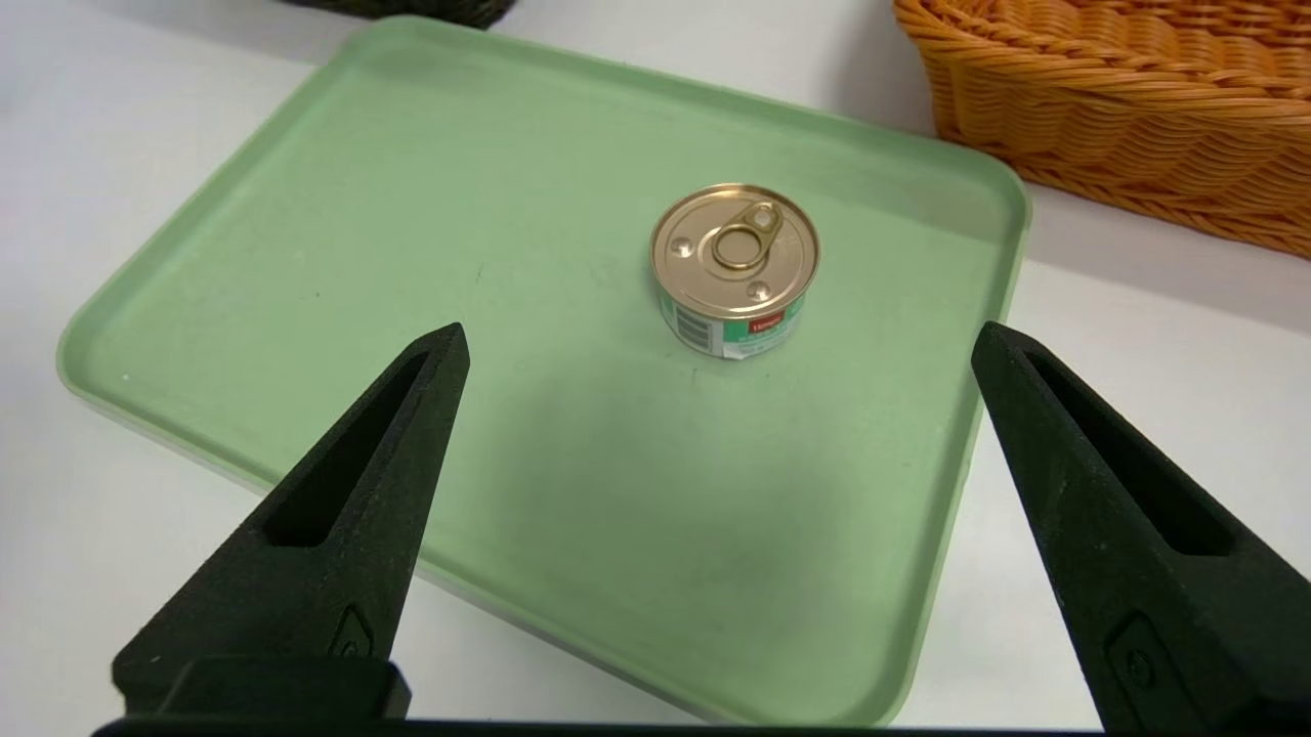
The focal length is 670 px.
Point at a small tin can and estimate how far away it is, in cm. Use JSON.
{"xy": [734, 244], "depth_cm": 26.8}
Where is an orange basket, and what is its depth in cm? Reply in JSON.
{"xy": [1135, 98], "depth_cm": 23.0}
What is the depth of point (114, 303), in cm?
31.8
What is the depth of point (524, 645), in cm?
23.4
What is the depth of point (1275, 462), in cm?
24.8
